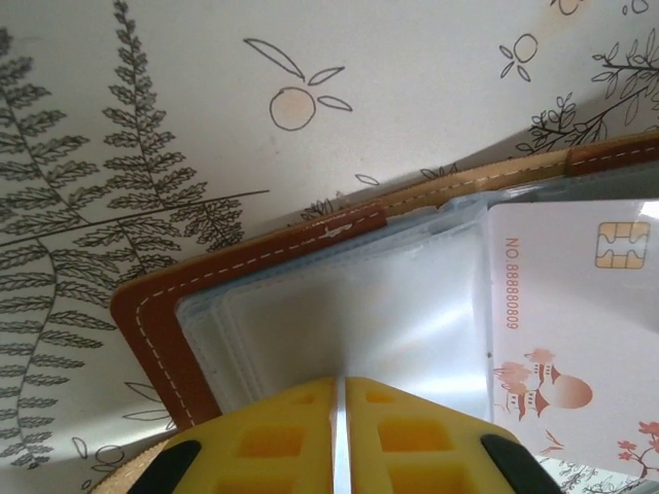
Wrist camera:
[request] Depth estimate for the white credit card @ <577, 309>, please. I need it in cm. Number only.
[reply] 9.3
[request] Which one is more distant from the lens: point <23, 211> or point <331, 373>?
[reply] point <331, 373>
[request] What's the spatial distance between point <387, 248> and the white credit card @ <577, 309>? I need it in cm. Number only.
[reply] 4.8
[request] which one is more distant point <142, 139> or point <613, 120>
[reply] point <613, 120>
[request] Find the distance between point <387, 248> and the camera. I need it in cm. Number only.
[reply] 8.5
